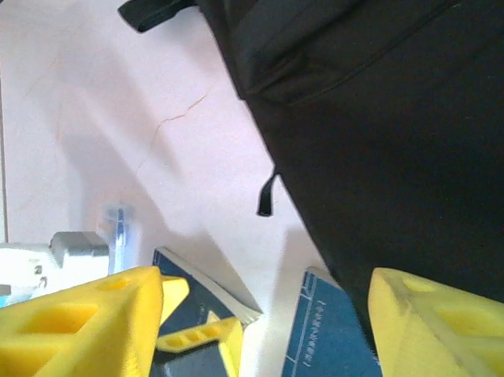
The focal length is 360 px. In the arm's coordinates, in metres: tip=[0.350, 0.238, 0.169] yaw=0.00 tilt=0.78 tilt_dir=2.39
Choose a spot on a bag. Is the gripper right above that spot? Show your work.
Bag: at (390, 59)
Where the gripper would land: (384, 234)
Gap right in the picture ≈ 0.000 m
Gap up in the picture ≈ 0.087 m
Picture right, in the arm's axes = (cos(yaw), sin(yaw)) = (cos(0.00), sin(0.00)) = (1.000, 0.000)
Picture up, in the arm's axes = (-sin(yaw), cos(yaw)) = (0.000, 1.000)
Move = gap right * picture right + gap up * picture up = 0.000 * (1.000, 0.000) + 0.087 * (0.000, 1.000) = (0.000, 0.087) m
Goal = tip + move = (0.350, 0.238) + (0.000, 0.087) = (0.350, 0.325) m
Distance to move = sqrt(0.000^2 + 0.087^2) = 0.087 m
Lined up (within 0.02 m)? 0.087 >= 0.02, so no
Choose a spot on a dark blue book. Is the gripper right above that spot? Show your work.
Dark blue book: at (328, 345)
Where the gripper would land: (384, 234)
Gap right in the picture ≈ -0.054 m
Gap up in the picture ≈ -0.087 m
Picture right, in the arm's axes = (cos(yaw), sin(yaw)) = (cos(0.00), sin(0.00)) = (1.000, 0.000)
Picture up, in the arm's axes = (-sin(yaw), cos(yaw)) = (0.000, 1.000)
Move = gap right * picture right + gap up * picture up = -0.054 * (1.000, 0.000) + (-0.087) * (0.000, 1.000) = (-0.054, -0.087) m
Goal = tip + move = (0.350, 0.238) + (-0.054, -0.087) = (0.296, 0.151) m
Distance to move = sqrt((-0.054)^2 + (-0.087)^2) = 0.102 m
Lined up (within 0.02 m)? 0.102 >= 0.02, so no
